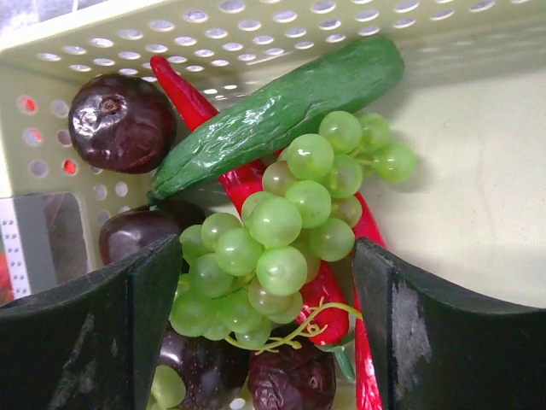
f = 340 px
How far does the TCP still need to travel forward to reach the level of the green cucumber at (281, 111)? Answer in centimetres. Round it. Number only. 5
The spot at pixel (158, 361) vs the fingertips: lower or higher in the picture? lower
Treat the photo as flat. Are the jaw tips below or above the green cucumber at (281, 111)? below
